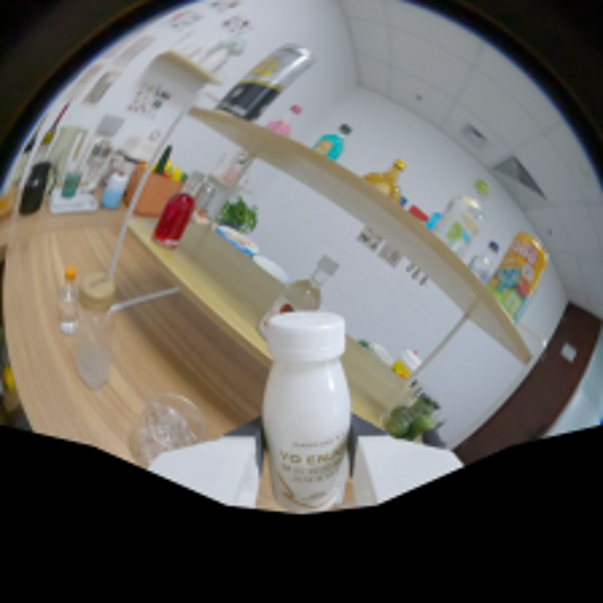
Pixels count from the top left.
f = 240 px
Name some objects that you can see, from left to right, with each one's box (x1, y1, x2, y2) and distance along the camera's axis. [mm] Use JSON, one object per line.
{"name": "clear glass bowl", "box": [129, 393, 205, 468], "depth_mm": 192}
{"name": "wooden shelf", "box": [129, 218, 404, 425], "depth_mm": 270}
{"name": "red bottle", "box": [153, 178, 202, 248], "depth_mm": 229}
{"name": "wooden shelf", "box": [191, 108, 530, 363], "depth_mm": 190}
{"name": "clear glass bottle", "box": [210, 148, 253, 186], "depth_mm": 1294}
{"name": "green potted plant", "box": [218, 197, 258, 234], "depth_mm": 1366}
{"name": "clear glass bottle", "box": [258, 256, 339, 339], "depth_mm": 212}
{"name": "clear glass bottle", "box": [267, 105, 302, 137], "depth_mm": 283}
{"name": "clear glass bottle", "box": [312, 124, 353, 162], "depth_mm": 270}
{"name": "yellow bottle", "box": [363, 159, 406, 202], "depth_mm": 267}
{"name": "clear glass bottle", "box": [433, 180, 490, 258], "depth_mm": 162}
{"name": "clear glass bottle", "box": [468, 242, 498, 283], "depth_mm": 244}

